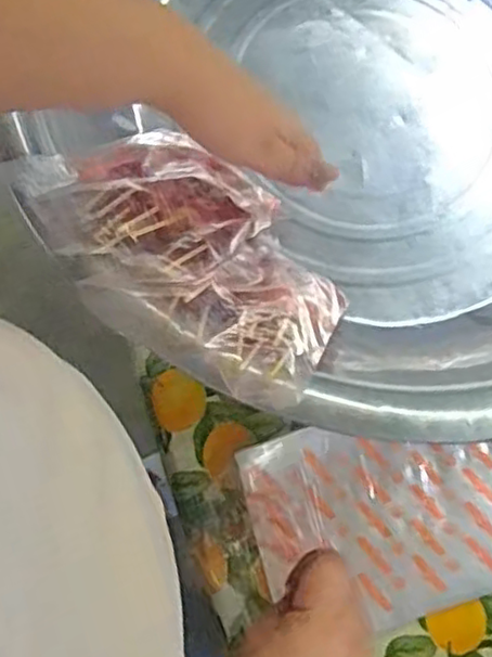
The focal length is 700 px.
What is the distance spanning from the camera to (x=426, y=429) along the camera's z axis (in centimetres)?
42.8

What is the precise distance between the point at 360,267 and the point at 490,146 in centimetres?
17.1

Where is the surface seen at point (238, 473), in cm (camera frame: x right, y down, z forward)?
(-0.4, 10.4, 55.2)

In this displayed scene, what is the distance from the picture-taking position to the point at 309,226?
2.006 ft

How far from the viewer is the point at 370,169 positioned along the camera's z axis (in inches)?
24.24

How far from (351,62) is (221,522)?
0.419 meters

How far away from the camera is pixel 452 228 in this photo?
61.2 centimetres

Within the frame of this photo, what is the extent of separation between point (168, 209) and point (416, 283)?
9.31 inches

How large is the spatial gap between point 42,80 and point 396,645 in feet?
1.541

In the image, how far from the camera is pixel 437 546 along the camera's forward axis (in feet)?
1.833

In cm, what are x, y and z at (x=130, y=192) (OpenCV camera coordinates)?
(-7.7, -9.4, 46.8)

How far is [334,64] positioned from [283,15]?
0.072 metres

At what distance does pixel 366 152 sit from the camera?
2.029 ft

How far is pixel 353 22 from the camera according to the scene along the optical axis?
642mm

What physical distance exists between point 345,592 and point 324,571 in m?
0.017

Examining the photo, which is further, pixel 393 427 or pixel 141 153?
pixel 141 153

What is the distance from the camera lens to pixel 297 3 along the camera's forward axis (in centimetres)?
64.5

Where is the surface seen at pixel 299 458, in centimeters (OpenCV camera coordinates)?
(4.2, 9.5, 56.2)

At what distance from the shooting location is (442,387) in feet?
1.509
